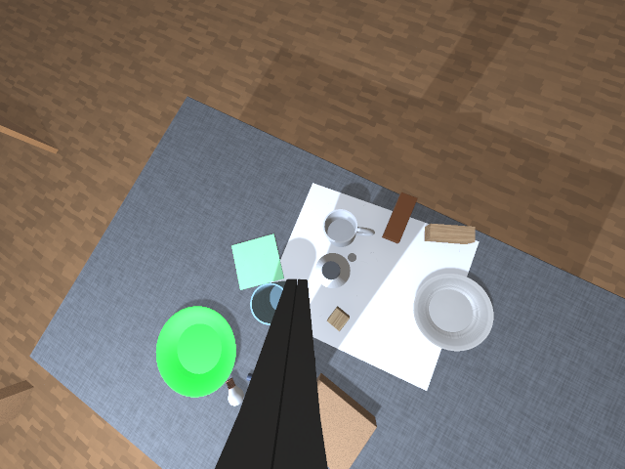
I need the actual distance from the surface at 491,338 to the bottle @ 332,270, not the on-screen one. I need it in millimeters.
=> about 369 millimeters
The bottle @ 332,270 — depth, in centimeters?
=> about 40.6 centimeters
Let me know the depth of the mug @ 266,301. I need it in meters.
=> about 0.539 meters
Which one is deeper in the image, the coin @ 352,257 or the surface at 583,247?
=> the surface at 583,247
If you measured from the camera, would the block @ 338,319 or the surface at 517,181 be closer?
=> the block @ 338,319
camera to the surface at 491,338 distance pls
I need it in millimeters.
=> about 499 millimeters
